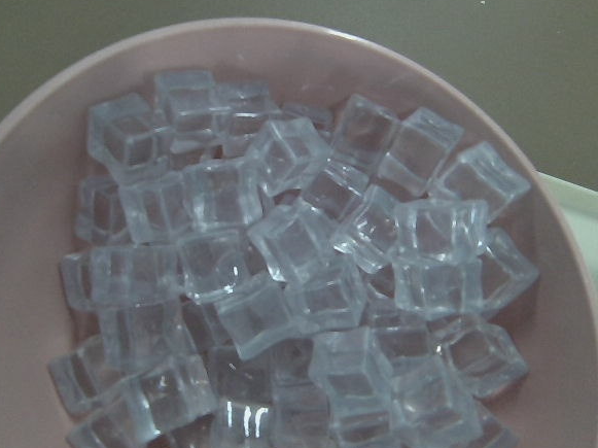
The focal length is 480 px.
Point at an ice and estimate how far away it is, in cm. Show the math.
Location: (425, 138)
Opposite edges: (400, 185), (439, 115)
Size in the image = sqrt((439 - 400)^2 + (185 - 115)^2) = 80 px
Physical size: about 3.0 cm
Distance from the camera = focal length * physical size / size in the image = 480 * 3.0 / 80 = 18.0 cm
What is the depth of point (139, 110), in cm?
16.7
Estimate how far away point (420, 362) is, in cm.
16.9
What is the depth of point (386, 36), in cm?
31.5
